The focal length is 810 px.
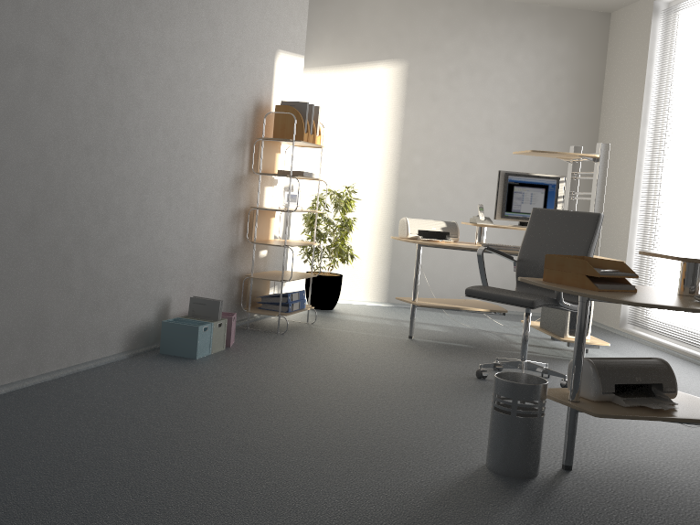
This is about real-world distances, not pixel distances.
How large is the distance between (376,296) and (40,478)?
5.24 m

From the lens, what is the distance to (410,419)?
386 centimetres

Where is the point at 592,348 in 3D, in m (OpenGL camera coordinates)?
(1.88, -0.67, -6.35)

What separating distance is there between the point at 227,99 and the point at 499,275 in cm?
359

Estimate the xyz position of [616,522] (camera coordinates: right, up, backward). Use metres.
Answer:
(0.90, -0.88, -2.80)

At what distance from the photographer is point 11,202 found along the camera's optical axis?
360 centimetres

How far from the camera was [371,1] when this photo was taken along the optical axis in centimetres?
749

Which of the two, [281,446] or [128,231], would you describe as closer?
[281,446]

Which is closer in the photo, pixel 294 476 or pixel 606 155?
pixel 294 476

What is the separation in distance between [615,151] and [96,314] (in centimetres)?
521

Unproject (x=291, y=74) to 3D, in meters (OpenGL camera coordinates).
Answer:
(-0.47, 1.50, -6.43)

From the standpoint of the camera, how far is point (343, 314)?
6990mm

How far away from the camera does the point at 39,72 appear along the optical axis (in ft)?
12.0

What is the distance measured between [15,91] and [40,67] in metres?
0.21

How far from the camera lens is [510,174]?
618cm

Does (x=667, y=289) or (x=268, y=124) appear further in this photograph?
(x=268, y=124)

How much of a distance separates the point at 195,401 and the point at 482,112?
16.0ft

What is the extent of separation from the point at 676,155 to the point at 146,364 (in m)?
4.81

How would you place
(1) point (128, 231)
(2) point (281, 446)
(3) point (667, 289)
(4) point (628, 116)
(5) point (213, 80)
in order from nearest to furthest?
1. (2) point (281, 446)
2. (3) point (667, 289)
3. (1) point (128, 231)
4. (5) point (213, 80)
5. (4) point (628, 116)

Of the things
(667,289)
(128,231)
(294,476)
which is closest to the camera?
(294,476)

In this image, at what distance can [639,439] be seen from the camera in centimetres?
388

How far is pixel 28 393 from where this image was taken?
3.69m

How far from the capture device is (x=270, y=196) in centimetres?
632
